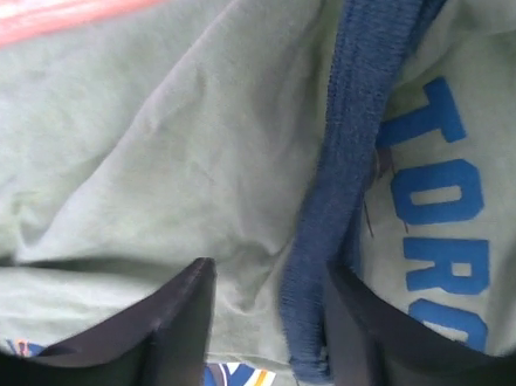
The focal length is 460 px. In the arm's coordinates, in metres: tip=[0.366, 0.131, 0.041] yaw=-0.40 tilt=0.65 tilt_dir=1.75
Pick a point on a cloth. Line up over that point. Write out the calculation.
Cloth: pixel (78, 162)
Going straight down, the gripper lands at: (279, 256)
Offset right in the picture ≈ -0.091 m
Offset up in the picture ≈ 0.023 m
Picture right, in the arm's axes = (cos(yaw), sin(yaw)) = (cos(-0.40), sin(-0.40)) = (0.921, -0.389)
Picture up, in the arm's axes = (-sin(yaw), cos(yaw)) = (0.389, 0.921)
Move = offset right × picture right + offset up × picture up = -0.091 × (0.921, -0.389) + 0.023 × (0.389, 0.921) = (-0.075, 0.057) m
New position = tip + move = (0.366, 0.131) + (-0.075, 0.057) = (0.291, 0.188) m
Length of the move = √((-0.075)² + 0.057²) = 0.094 m
Lined up already (within 0.02 m)? 0.094 ≥ 0.02, so no
